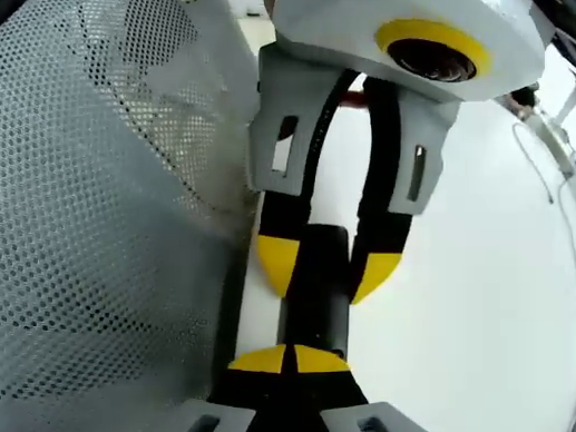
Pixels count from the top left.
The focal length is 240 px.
Operator: If you measured from the camera, would the remote near (320, 312) or pixel (301, 29) be closer?
Robot: Pixel (301, 29) is closer.
Operator: How far back from pixel (326, 78) is pixel (373, 357) along the optical axis?
Robot: About 1.9 inches further away.
Operator: Determine whether pixel (348, 301) or pixel (255, 183) is closer to the camera.
Robot: pixel (255, 183)
Operator: Which one is less deep in the scene, pixel (360, 67) or pixel (382, 261)?
Robot: Pixel (360, 67) is nearer the lens.
Operator: How far is pixel (382, 261) to pixel (301, 29)?
Robot: It's about 4.5 inches.
Operator: If you measured straight from pixel (373, 357) to the remote near (320, 312) with a ruler, what would you get?
Robot: approx 2.2 inches
